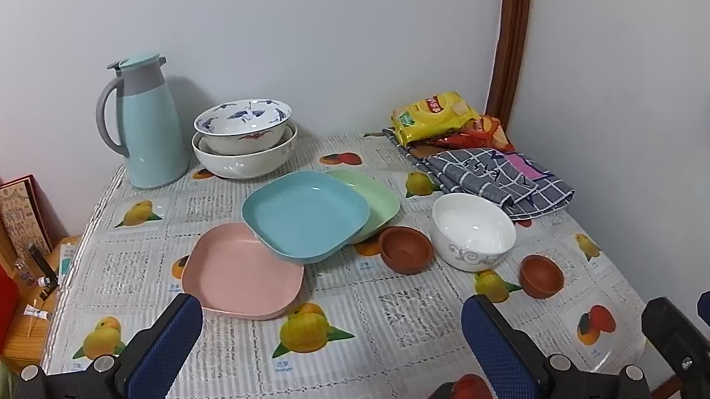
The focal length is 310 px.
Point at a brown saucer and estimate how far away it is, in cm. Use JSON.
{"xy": [406, 250], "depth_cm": 40.3}
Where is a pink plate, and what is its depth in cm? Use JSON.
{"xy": [235, 277], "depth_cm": 35.9}
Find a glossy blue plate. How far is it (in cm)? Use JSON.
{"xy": [305, 215], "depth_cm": 40.1}
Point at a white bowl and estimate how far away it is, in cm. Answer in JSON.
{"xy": [471, 232], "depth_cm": 41.5}
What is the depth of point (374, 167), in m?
0.587
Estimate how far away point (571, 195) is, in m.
0.471
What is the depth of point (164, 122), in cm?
47.1
